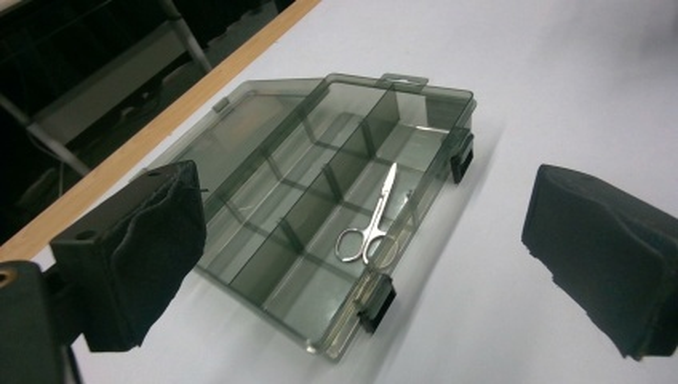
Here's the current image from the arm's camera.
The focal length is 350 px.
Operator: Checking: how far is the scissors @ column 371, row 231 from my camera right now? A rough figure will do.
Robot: 9 inches
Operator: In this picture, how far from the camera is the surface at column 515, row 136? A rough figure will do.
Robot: 10 inches
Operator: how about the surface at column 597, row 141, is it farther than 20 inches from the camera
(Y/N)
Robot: N
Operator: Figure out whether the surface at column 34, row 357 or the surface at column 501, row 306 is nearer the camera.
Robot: The surface at column 34, row 357
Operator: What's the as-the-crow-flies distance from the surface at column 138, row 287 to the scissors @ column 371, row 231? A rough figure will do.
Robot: 7 inches
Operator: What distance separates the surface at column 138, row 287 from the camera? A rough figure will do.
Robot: 3 inches
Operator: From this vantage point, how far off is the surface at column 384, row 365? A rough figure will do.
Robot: 7 inches
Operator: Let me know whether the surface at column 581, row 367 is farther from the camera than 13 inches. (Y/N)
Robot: N
